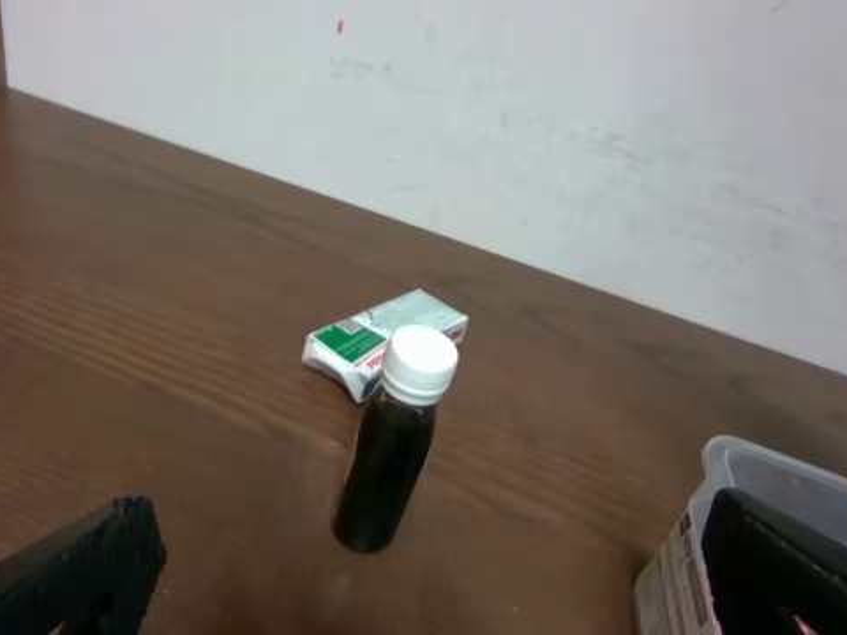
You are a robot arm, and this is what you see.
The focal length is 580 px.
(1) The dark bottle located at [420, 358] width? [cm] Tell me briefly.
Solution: Close to 3.2 cm.
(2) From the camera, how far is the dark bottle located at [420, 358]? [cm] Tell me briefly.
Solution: Close to 23.0 cm.
